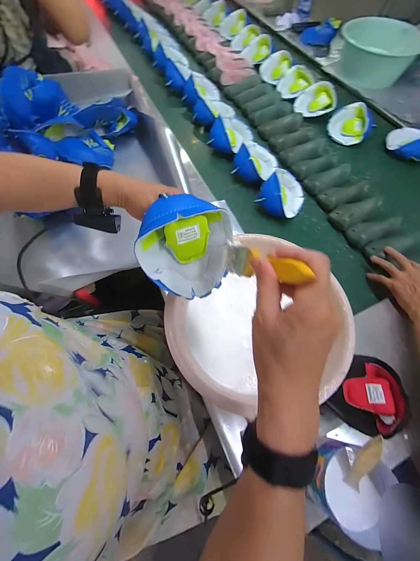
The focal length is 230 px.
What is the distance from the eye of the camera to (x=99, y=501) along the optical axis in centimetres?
17.7

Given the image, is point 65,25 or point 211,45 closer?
point 65,25

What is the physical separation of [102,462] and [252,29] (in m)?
1.631

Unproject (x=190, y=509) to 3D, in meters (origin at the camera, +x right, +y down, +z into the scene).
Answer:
(-0.035, 0.413, 0.418)

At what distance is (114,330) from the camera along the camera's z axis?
1.554ft

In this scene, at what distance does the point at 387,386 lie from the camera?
16.32 inches

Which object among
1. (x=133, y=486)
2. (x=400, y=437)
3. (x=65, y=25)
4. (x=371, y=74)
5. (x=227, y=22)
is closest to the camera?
(x=133, y=486)

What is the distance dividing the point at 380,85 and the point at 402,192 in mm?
615

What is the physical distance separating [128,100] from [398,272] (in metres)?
0.972

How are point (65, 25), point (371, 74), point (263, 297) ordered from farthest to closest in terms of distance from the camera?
point (371, 74) → point (65, 25) → point (263, 297)

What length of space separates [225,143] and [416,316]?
703 mm

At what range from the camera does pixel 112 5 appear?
3.899ft

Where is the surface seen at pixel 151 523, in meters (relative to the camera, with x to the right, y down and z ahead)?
(-0.086, 0.353, 0.336)

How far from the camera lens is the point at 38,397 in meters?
0.177

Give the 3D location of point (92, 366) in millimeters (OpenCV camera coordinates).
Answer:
(-138, 101, 271)

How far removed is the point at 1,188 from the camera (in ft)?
1.009

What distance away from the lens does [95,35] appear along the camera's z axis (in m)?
1.012

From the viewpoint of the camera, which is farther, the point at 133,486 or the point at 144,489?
the point at 144,489

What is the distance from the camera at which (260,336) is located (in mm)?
194

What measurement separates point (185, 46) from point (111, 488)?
5.188 ft

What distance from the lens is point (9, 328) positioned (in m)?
0.198

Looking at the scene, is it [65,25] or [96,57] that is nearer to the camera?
[65,25]

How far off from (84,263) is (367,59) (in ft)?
4.358
